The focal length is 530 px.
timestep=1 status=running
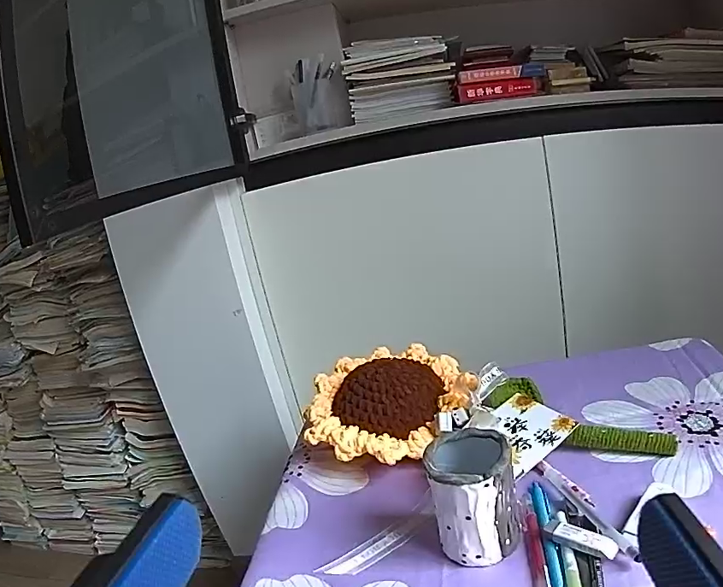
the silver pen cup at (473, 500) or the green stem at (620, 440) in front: The silver pen cup
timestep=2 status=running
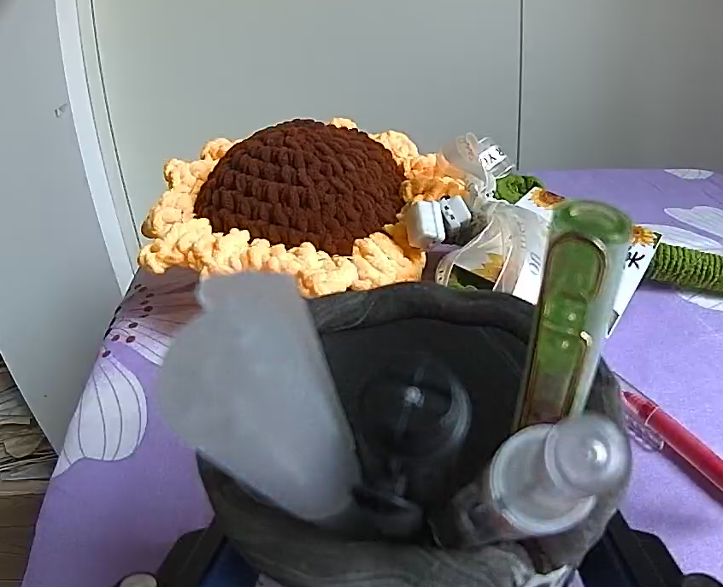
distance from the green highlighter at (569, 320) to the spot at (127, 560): 7 inches
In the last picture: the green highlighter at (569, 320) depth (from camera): 2 inches
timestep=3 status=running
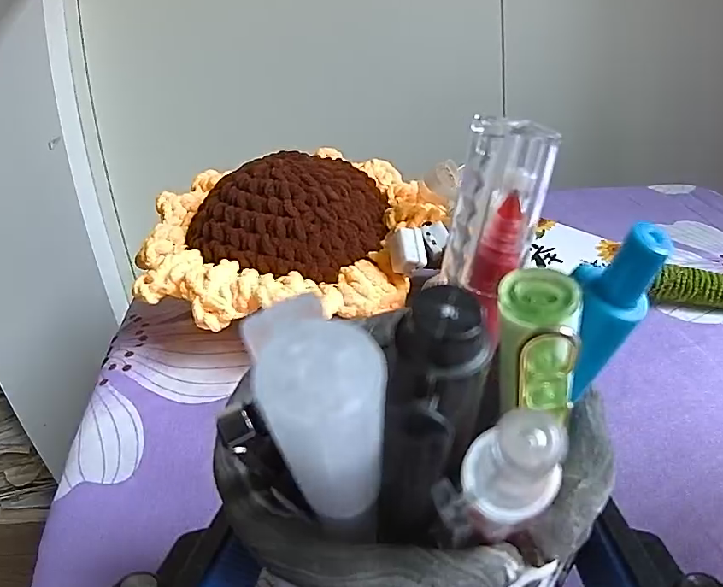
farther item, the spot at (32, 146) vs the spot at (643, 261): The spot at (32, 146)
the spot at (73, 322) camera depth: 24 inches
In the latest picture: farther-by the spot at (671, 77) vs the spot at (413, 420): 23 inches
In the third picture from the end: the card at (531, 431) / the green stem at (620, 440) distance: 4 inches
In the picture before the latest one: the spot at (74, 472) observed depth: 8 inches
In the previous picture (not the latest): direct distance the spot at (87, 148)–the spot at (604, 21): 27 inches
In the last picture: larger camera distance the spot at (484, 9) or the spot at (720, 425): The spot at (484, 9)
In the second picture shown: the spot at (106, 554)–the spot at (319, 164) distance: 9 inches
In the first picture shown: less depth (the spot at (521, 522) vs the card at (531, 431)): The spot at (521, 522)
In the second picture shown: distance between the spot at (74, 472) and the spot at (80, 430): 1 inch
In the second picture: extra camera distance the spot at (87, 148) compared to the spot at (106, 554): 15 inches
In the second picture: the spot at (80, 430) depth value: 9 inches
